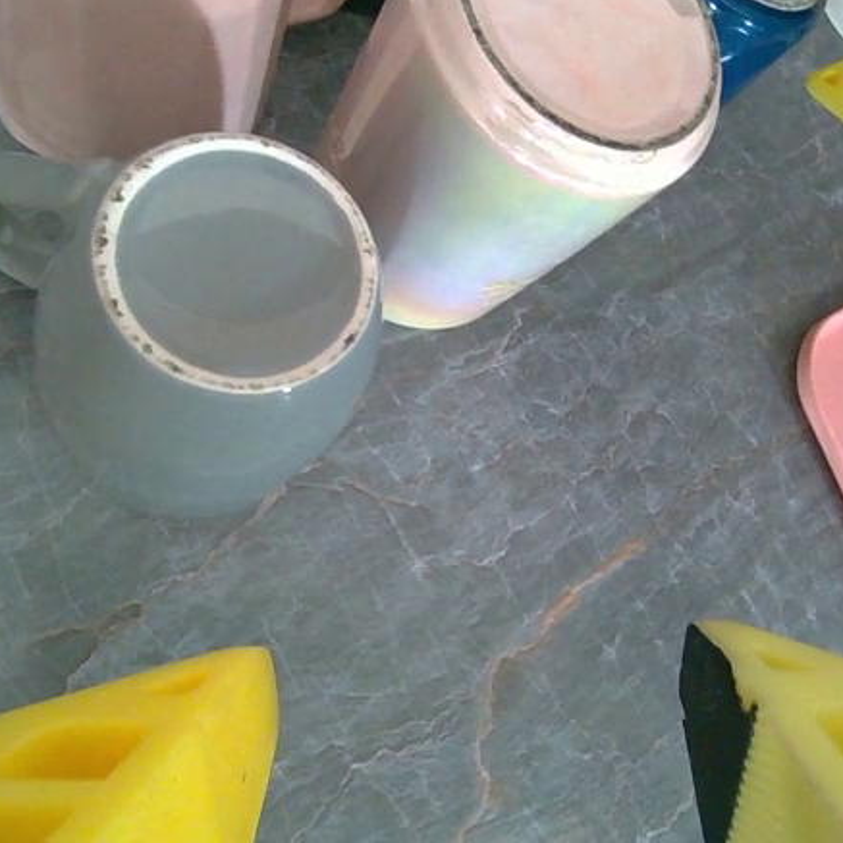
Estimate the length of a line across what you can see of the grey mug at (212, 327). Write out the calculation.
Real size ≈ 7.5 cm
Opposite edges: (126, 165), (291, 475)
Size in pixels = √((291 - 126)² + (475 - 165)²) = 351 px
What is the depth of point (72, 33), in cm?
17.2
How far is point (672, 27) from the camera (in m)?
0.184
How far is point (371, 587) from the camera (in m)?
0.240
